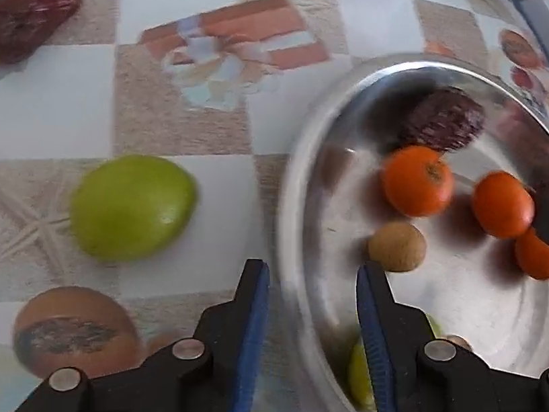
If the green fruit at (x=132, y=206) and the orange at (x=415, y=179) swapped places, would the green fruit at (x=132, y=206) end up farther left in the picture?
No.
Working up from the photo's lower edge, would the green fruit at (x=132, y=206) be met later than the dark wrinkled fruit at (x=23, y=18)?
No.
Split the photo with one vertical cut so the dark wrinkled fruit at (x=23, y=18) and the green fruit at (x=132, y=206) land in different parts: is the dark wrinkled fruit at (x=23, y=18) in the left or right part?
Left.
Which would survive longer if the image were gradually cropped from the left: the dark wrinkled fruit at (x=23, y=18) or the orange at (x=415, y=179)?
The orange.
